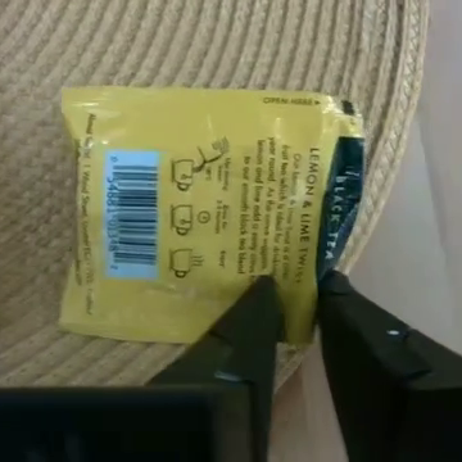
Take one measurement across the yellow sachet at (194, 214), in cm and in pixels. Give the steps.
True size ≈ 6.3 cm
Edges: (79, 214), (340, 216)
Apparent size = √((340 − 79)² + (216 − 214)²) = 261 px
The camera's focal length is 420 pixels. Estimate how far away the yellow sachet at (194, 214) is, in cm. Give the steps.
Depth = focal length × true size ÷ apparent size = 420 × 6.3 ÷ 261 = 10.1 cm
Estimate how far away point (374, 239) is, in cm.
11.3
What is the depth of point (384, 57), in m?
0.120
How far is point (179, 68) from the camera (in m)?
0.115
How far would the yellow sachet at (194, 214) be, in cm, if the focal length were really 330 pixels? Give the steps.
Depth = focal length × true size ÷ apparent size = 330 × 6.3 ÷ 261 = 8.0 cm
